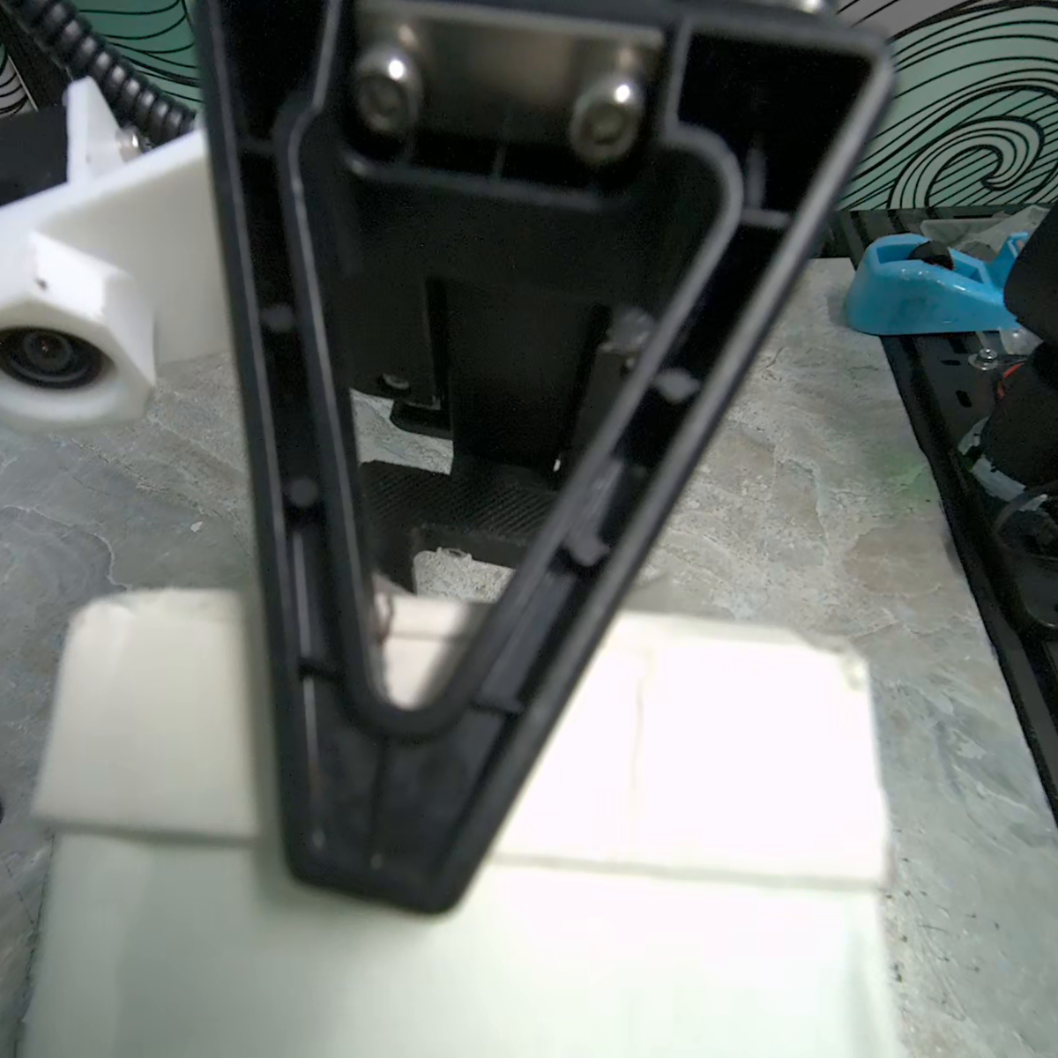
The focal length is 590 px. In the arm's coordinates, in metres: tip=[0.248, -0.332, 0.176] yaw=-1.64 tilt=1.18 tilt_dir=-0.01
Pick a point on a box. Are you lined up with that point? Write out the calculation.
Box: at (682, 961)
Where the gripper would land, going straight down: (541, 995)
Error right in the picture ≈ 0.025 m
Error up in the picture ≈ -0.017 m (measured parallel to the ground, though from here the point appears above the landing spot)
Picture right, in the arm's axes = (cos(yaw), sin(yaw)) = (cos(-1.64), sin(-1.64)) = (-0.069, -0.998)
Picture up, in the arm's axes = (-sin(yaw), cos(yaw)) = (0.998, -0.069)
Move = error right × picture right + error up × picture up = 0.025 × (-0.069, -0.998) + (-0.017) × (0.998, -0.069) = (-0.019, -0.024) m
Goal = tip + move = (0.248, -0.332) + (-0.019, -0.024) = (0.229, -0.356) m
Length of the move = √((-0.019)² + (-0.024)²) = 0.031 m
Lined up (within 0.02 m)? 0.031 ≥ 0.02, so no
